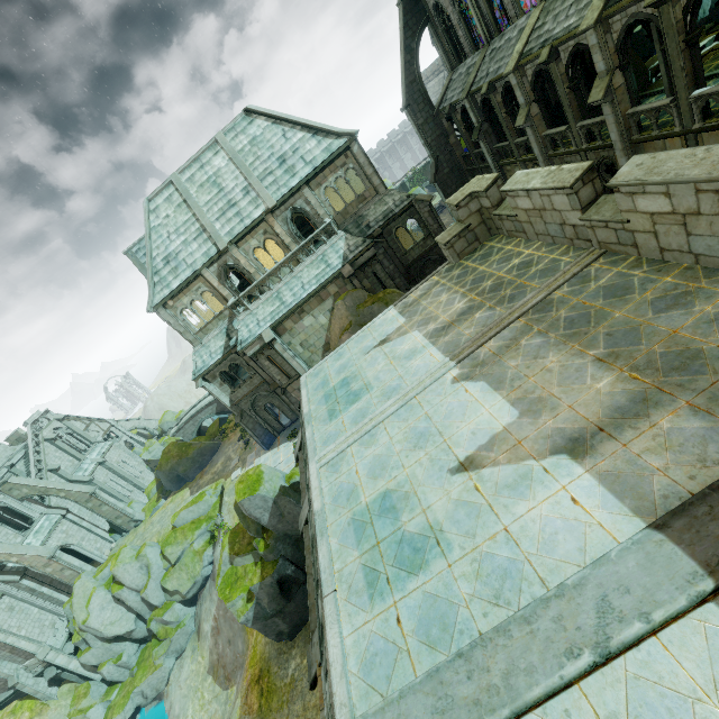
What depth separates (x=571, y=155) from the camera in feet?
70.9

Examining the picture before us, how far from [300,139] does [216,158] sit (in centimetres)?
641

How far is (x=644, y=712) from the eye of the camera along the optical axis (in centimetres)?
330

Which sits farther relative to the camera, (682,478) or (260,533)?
(260,533)

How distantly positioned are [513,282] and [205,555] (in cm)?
3061

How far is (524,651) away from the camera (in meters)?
4.02

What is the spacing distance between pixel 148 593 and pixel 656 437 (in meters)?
36.0

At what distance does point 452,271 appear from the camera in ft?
40.2

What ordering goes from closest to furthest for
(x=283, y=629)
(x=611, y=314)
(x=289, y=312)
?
(x=611, y=314) → (x=283, y=629) → (x=289, y=312)

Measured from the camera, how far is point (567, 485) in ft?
16.4

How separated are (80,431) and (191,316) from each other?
28173 millimetres

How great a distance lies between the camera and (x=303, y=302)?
24.5m

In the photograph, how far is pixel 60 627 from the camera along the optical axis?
100.0ft

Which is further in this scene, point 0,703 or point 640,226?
point 0,703

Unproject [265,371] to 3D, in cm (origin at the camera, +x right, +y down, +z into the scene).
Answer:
(-696, 88, 2669)

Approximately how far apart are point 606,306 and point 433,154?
31196mm

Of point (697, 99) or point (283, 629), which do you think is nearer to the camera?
point (697, 99)

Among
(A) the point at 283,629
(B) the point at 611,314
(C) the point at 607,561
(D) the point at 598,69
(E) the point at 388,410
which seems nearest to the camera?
(C) the point at 607,561

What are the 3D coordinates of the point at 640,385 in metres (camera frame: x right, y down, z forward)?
(4.21, 0.40, 5.38)

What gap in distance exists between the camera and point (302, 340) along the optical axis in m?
25.8

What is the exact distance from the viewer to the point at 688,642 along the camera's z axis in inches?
135

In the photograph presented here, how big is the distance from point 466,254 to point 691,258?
6720mm

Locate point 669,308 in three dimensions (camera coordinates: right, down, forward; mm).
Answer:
(5199, -859, 6039)
